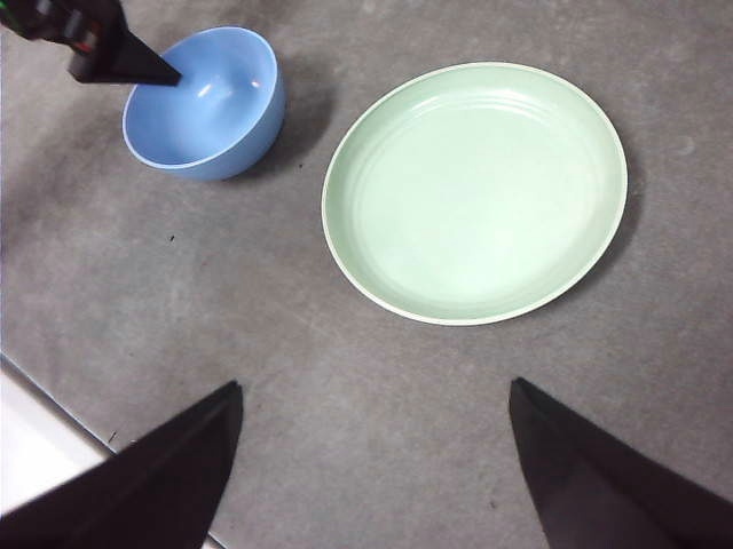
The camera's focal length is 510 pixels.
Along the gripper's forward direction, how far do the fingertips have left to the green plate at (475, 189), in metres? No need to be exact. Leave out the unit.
0.26

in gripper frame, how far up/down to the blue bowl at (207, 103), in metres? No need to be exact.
0.05 up

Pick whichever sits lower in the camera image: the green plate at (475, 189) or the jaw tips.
the jaw tips

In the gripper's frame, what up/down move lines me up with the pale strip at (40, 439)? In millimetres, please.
182 down

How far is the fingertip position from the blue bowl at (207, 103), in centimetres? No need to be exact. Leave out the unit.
40

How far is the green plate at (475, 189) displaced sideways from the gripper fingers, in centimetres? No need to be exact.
7 to the right

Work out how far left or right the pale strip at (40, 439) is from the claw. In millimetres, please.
249 to the left

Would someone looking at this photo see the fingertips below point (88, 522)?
no

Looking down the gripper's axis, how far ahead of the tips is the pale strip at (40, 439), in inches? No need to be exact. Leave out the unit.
8

